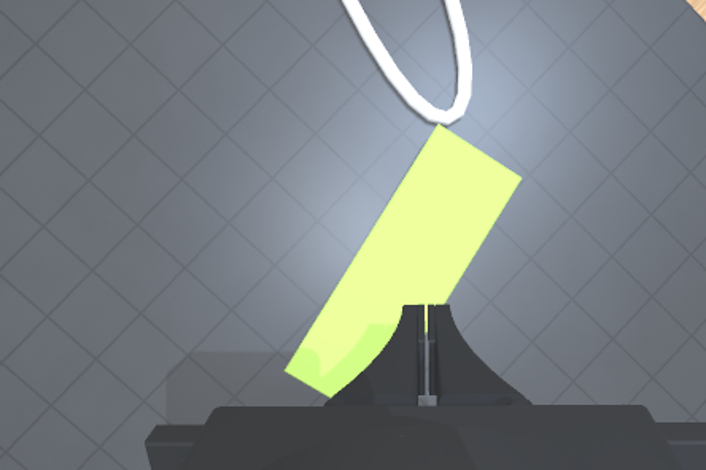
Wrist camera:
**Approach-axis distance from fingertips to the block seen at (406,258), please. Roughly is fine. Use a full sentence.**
In the gripper's forward direction, the gap from the tips to the block seen at (406,258) measures 0.05 m.

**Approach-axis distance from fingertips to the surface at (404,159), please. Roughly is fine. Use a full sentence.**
In the gripper's forward direction, the gap from the tips to the surface at (404,159) measures 0.08 m.

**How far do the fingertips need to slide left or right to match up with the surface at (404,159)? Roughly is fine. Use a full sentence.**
In the left-right direction, the surface at (404,159) is displaced from the claw by 0.01 m to the left.

